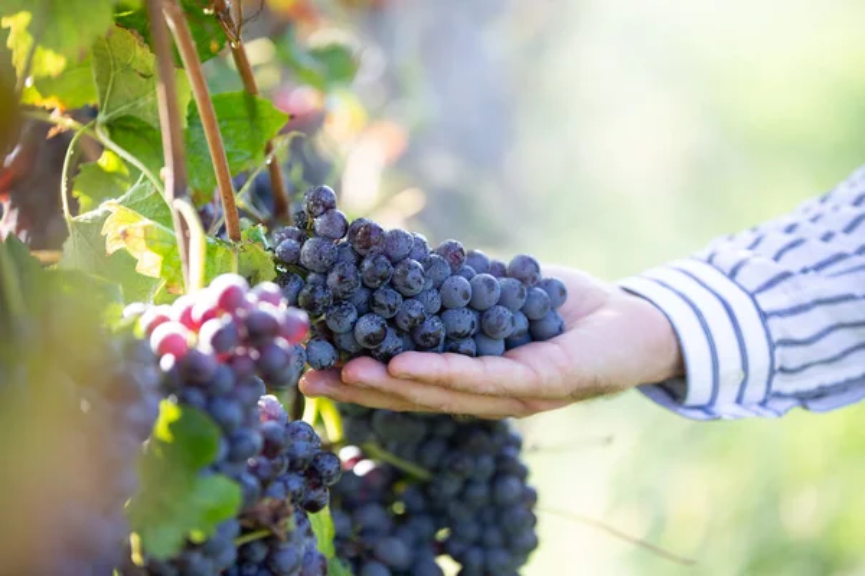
Relative to the camera, the shirt cuff at <710, 342> sits at a depth of 829 mm.
Looking through the camera, the grape cluster at <405, 290> is about 645 mm away.
The Euclidean distance from the grape cluster at <405, 290> to the shirt cuff at <710, 342> measures 254 mm.
As far as I can tell, pixel <456, 471> is 746 mm from the camera.
From the viewpoint of this photo, pixel <447, 393> is 672 mm away.
